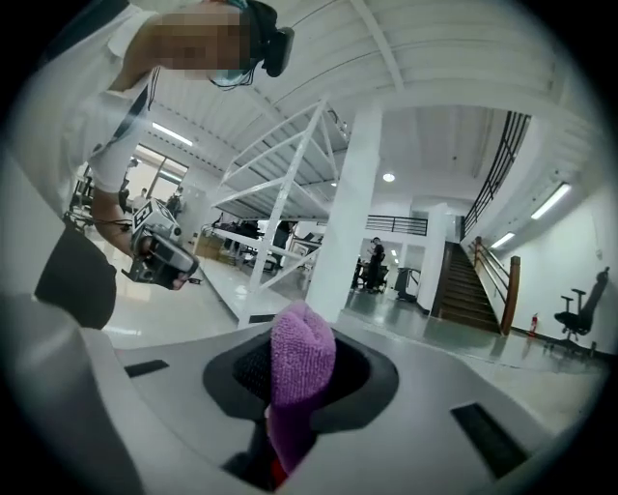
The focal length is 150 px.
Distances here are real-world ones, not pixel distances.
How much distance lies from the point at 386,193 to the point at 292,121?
7.230m

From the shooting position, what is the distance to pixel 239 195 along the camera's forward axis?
1.251 m

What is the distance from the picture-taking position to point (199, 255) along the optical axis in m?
1.949

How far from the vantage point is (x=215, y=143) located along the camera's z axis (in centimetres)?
312.7

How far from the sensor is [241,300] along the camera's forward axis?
38.79 inches

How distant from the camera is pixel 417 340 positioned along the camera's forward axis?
0.671 metres

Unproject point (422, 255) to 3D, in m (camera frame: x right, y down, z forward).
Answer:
(4.959, 0.256, 5.222)

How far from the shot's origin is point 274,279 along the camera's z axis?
0.885 meters

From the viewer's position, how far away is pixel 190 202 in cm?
390.6

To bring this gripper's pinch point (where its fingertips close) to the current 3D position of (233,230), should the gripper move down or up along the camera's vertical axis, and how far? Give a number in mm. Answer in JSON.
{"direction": "up", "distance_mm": 264}

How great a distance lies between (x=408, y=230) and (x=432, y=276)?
15.417 feet

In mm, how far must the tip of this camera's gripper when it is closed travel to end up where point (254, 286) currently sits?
717

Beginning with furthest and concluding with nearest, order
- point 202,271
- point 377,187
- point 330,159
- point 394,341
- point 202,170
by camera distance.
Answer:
1. point 377,187
2. point 202,170
3. point 202,271
4. point 330,159
5. point 394,341

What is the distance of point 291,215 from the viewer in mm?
1569

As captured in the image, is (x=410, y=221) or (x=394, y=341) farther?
(x=410, y=221)

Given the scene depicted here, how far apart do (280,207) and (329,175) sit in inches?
31.33

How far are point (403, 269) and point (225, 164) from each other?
22.658 feet

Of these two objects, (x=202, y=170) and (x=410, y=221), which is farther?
(x=410, y=221)

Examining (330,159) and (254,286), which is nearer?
(254,286)

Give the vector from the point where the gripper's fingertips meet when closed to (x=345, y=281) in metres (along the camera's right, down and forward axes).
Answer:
(0.298, 0.186, 0.938)

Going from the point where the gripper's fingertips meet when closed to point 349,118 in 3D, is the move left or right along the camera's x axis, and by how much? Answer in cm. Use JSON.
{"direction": "right", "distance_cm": 62.7}

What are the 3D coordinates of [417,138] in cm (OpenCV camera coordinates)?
(407.1, -404.9, 374.1)

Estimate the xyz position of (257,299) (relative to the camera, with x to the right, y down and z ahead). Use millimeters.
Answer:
(-390, 397, 1101)

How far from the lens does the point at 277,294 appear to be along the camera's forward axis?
1427mm

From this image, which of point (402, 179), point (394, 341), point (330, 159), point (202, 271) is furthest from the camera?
point (402, 179)

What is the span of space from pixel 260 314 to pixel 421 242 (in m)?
6.776

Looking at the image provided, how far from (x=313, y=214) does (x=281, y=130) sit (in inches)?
41.29
